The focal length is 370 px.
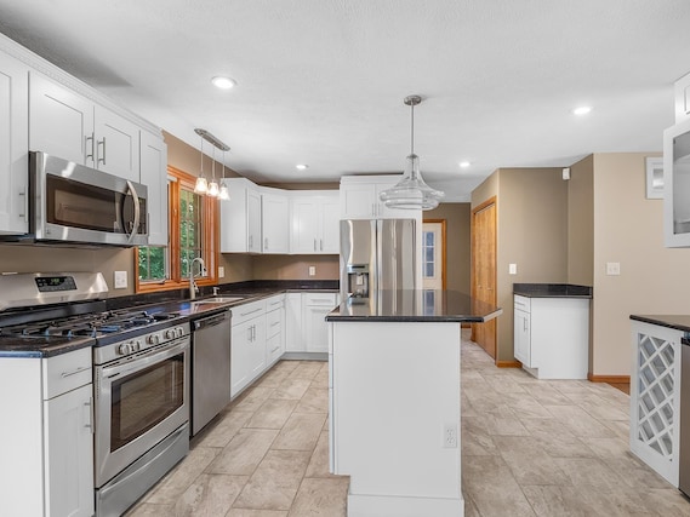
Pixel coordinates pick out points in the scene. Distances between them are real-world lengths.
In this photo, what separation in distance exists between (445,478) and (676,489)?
1352 millimetres

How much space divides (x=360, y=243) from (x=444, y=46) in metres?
2.82

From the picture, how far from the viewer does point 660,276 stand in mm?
3675

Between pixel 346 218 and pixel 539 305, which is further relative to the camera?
pixel 346 218

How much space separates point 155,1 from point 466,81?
1.75m

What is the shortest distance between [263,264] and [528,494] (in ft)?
14.0

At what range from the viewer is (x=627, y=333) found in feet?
12.3

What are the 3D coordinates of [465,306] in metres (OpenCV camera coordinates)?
(0.72, 0.29, 2.22)

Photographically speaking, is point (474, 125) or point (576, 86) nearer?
point (576, 86)

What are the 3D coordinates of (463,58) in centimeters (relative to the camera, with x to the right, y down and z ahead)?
(68, -114, 211)

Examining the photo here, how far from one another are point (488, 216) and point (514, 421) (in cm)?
285

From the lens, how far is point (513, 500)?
6.43 feet

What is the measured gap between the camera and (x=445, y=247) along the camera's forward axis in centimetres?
707

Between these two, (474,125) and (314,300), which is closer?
(474,125)

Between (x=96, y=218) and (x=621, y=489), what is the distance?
10.8 feet

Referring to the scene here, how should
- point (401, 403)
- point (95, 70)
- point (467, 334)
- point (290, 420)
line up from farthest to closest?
1. point (467, 334)
2. point (290, 420)
3. point (95, 70)
4. point (401, 403)

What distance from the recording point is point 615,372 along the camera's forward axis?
149 inches

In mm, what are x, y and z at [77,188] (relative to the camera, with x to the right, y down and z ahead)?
(-1396, -367, 2015)

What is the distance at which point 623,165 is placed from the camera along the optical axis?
3739 millimetres

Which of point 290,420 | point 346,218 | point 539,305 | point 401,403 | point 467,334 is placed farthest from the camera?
point 467,334

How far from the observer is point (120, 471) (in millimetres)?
1921

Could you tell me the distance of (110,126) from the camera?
2308 mm

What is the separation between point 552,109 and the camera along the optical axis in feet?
9.12
